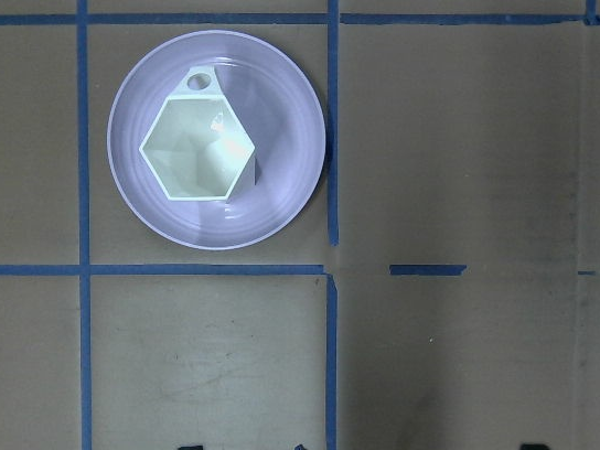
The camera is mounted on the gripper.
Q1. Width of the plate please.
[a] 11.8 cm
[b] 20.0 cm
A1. b

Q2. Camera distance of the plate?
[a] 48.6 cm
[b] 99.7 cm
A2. a

